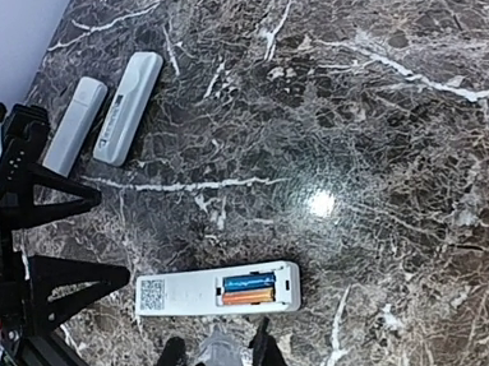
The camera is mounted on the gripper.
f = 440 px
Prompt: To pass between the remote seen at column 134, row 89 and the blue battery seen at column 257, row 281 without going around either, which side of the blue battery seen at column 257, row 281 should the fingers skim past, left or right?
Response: left

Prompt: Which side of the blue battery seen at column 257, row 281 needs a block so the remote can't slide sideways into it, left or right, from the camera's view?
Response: left

